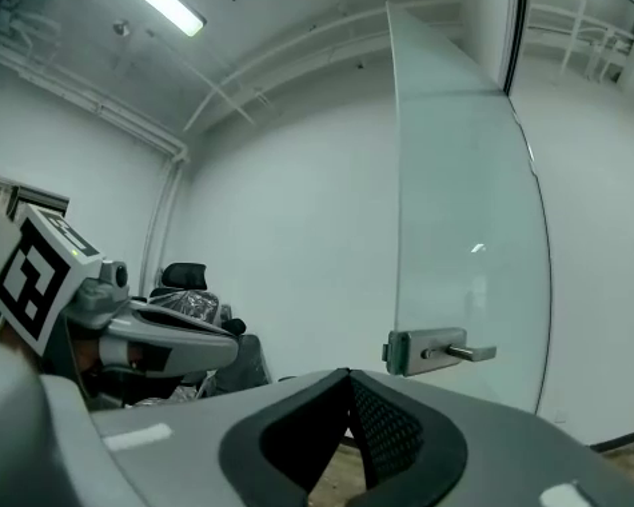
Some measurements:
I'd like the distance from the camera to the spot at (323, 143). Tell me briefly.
153cm from the camera.
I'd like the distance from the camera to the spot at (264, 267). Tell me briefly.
153cm from the camera.
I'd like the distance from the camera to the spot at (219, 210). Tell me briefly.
199cm from the camera.
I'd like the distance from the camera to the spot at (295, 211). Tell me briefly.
150cm from the camera.
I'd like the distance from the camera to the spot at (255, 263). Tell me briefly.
159cm from the camera.
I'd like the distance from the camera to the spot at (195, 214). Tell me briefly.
222cm from the camera.
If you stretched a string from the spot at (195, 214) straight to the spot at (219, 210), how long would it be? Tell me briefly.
Best guess: 48cm.
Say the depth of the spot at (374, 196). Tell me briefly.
The depth is 123cm.
